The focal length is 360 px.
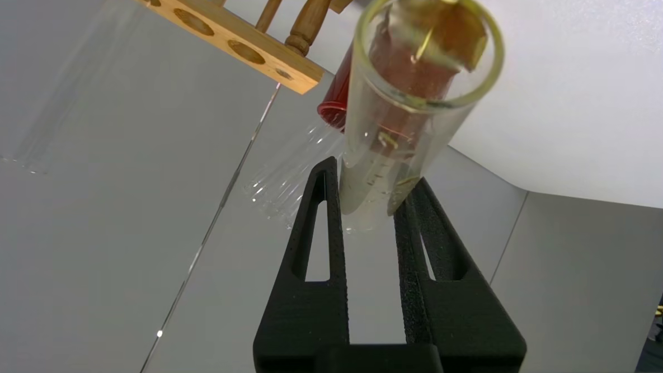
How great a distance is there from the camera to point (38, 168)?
361mm

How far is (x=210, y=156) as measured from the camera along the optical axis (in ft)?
1.321

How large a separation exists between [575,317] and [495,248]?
0.240 meters

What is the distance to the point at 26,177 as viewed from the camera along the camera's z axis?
0.359 metres

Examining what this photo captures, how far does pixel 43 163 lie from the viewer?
36.1 cm

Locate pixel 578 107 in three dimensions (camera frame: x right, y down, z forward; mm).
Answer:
(189, -61, 270)

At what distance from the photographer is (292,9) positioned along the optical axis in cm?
31.9

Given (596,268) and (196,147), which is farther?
(596,268)

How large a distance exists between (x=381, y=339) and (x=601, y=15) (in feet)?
1.452

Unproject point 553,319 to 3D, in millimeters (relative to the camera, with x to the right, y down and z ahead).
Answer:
(381, 228, 612)

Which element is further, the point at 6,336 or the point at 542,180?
the point at 542,180

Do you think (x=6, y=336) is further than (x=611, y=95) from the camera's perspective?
Yes

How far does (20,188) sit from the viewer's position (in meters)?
0.359

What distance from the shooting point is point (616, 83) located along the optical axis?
0.738ft

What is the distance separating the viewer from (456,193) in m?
0.514

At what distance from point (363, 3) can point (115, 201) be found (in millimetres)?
318

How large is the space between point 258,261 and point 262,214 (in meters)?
0.058
